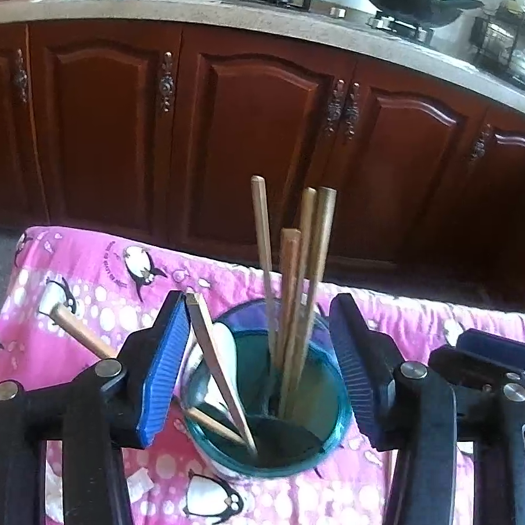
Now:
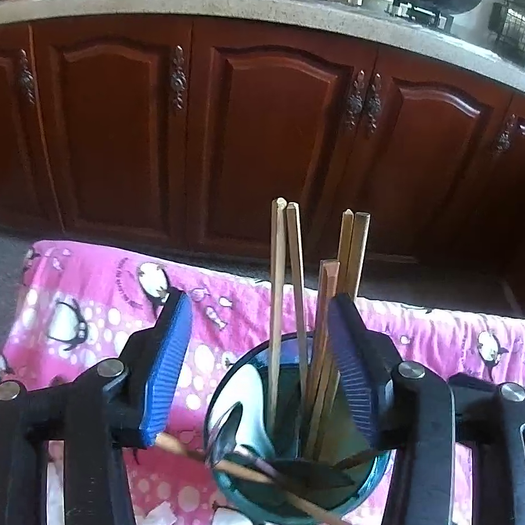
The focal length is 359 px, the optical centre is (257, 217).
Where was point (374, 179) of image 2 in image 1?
[351, 184]
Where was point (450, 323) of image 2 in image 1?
[417, 310]
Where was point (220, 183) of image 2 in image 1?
[203, 185]
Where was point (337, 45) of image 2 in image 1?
[318, 55]
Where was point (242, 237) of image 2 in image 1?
[222, 238]
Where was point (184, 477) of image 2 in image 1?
[163, 445]
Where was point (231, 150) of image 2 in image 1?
[214, 153]
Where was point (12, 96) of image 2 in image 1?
[6, 94]
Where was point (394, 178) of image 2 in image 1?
[370, 183]
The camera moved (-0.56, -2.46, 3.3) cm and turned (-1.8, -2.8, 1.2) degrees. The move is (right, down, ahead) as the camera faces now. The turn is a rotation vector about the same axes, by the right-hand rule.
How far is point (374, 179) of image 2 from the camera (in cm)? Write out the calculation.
In image 1: (351, 184)
Lens distortion: small
Corrected for the turn = (351, 184) rotated by (1.8, 2.8, -1.2) degrees = (370, 170)
Shift in y = 170 - 179 = -9 px, too small to triangulate
Depth by eye: about 89.2 cm
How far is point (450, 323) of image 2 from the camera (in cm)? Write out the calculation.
In image 1: (417, 310)
Lens distortion: too large to triangulate
Depth by eye: about 34.5 cm
